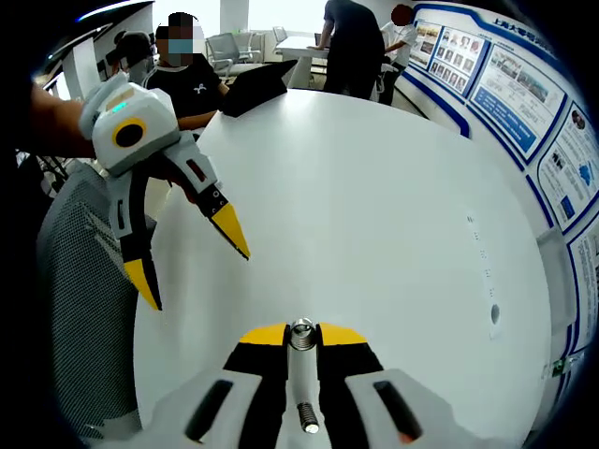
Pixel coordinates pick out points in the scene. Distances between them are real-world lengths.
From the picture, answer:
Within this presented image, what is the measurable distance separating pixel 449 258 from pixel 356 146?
0.283 metres

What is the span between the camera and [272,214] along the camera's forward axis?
269 mm

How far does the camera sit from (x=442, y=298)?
0.228m

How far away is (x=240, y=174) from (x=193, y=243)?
0.136 metres

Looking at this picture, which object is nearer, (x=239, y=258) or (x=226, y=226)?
(x=226, y=226)

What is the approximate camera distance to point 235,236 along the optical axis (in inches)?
6.01

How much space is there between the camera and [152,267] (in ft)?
0.451

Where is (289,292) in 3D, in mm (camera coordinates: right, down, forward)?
(-15, 70, 219)

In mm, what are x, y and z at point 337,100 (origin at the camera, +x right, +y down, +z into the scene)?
(104, -396, 498)

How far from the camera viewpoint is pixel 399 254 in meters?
0.258

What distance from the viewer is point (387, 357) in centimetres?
18.6

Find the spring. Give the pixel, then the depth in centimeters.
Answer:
(301, 329), 10.8 centimeters

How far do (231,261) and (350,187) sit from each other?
213 millimetres

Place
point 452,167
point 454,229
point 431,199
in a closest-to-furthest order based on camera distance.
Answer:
point 454,229 → point 431,199 → point 452,167

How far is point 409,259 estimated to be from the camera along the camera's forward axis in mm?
256

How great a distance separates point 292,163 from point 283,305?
0.231 meters

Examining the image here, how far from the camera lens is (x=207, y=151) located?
1.080 ft

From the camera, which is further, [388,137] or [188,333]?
[388,137]
